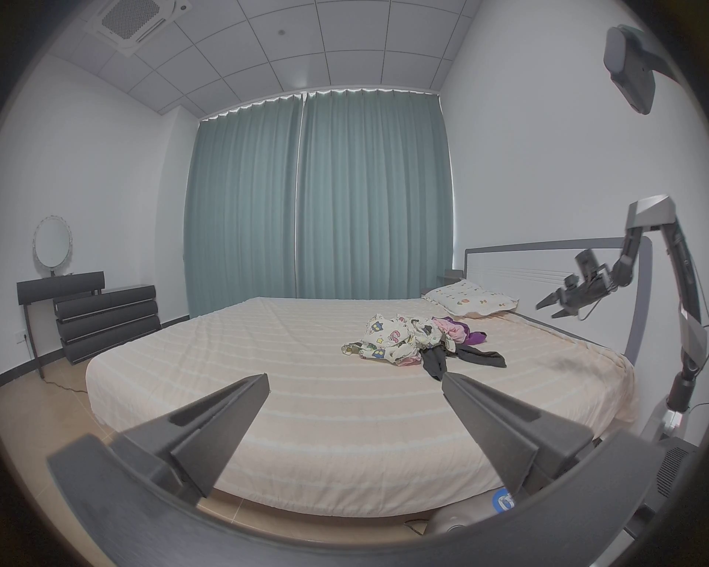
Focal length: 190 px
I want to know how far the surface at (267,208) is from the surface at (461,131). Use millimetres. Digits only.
2204

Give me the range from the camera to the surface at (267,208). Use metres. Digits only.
1.935

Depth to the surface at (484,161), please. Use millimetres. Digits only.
1206

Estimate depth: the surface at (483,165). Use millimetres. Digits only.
1231

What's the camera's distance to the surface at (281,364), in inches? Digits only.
22.5

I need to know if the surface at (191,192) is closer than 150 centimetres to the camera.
Nope

